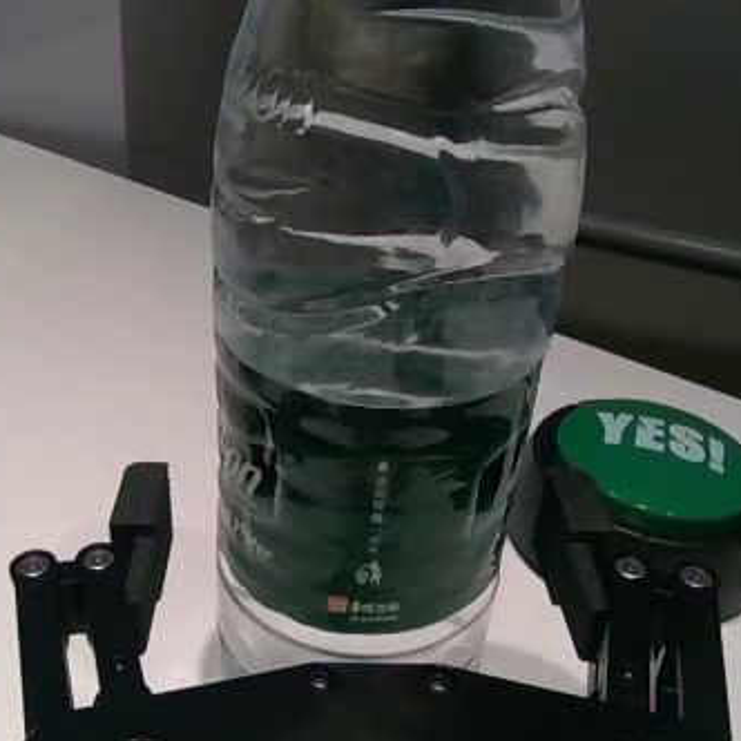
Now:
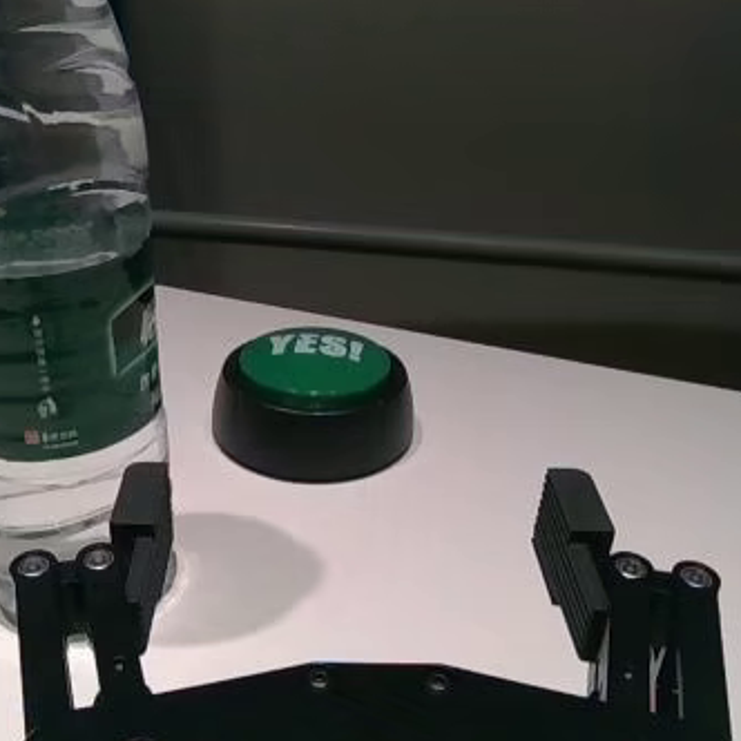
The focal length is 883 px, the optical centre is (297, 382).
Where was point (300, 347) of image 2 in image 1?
[642, 438]
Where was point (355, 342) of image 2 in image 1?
[715, 441]
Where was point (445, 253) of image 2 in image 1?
out of view
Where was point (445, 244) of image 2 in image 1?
out of view
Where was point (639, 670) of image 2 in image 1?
on the gripper
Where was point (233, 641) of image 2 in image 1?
out of view
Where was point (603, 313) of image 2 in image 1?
out of view
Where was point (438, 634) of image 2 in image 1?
out of view
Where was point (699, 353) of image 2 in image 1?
out of view
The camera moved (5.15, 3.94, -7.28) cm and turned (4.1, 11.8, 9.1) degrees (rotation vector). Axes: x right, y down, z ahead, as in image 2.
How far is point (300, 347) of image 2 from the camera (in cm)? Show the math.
Same point in image 1: (642, 438)
Lens distortion: small
With the camera's turn undone = (642, 438) rotated by (-4.1, -11.8, -9.1) degrees = (456, 458)
Disparity in x = 456 − 300 = 156 px
Pixels from centre = 456 − 297 = 159 px
Depth = (focal length × move right − pixels from centre × move ahead) / disparity = (883 × 5.15 − 159 × (-7.28)) / 156 = (4547.45 − (-1157.52)) / 156 = 5704.97 / 156 = 36.6 cm
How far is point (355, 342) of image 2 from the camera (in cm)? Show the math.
Same point in image 1: (715, 441)
Lens distortion: small
With the camera's turn undone = (715, 441) rotated by (-4.1, -11.8, -9.1) degrees = (520, 450)
Disparity in x = 520 − 355 = 165 px
Pixels from centre = 520 − 297 = 223 px
Depth = (focal length × move right − pixels from centre × move ahead) / disparity = (883 × 5.15 − 223 × (-7.28)) / 165 = (4547.45 − (-1623.44)) / 165 = 6170.89 / 165 = 37.4 cm
